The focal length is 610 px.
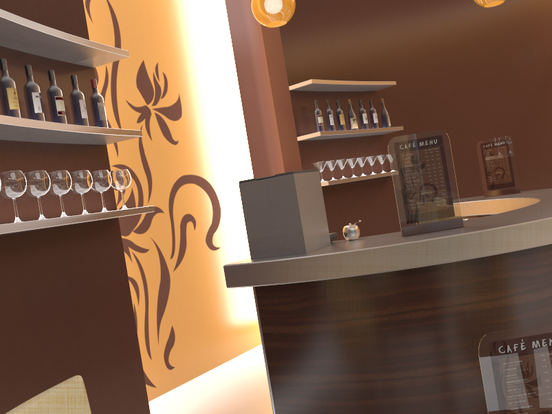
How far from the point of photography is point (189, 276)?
5.04 metres

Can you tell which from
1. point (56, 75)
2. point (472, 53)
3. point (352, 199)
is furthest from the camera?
point (472, 53)

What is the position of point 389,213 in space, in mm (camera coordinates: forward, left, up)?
(6134, -1130, -65)

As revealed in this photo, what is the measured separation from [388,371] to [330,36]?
4101 millimetres

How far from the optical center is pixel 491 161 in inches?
176

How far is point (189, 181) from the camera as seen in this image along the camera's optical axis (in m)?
5.19

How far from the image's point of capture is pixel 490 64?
713 cm

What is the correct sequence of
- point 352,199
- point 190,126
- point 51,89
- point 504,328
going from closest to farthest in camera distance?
point 504,328 → point 51,89 → point 190,126 → point 352,199

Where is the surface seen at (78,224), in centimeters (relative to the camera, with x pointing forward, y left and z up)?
(313, 102, -9)

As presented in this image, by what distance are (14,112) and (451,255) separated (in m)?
1.89

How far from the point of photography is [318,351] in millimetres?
2448

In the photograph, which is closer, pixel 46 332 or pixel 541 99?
pixel 46 332

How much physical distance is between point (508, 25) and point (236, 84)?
3512 mm

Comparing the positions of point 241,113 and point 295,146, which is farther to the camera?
point 241,113

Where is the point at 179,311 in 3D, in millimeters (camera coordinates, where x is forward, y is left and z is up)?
(4888, 781, -838)

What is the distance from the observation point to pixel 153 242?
4.75 metres

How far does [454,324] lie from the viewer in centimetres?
236

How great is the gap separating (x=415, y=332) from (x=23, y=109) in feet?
6.69

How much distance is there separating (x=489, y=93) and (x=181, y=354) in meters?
4.63

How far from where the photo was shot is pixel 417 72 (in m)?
6.58

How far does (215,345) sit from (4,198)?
292cm

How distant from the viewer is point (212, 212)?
539cm
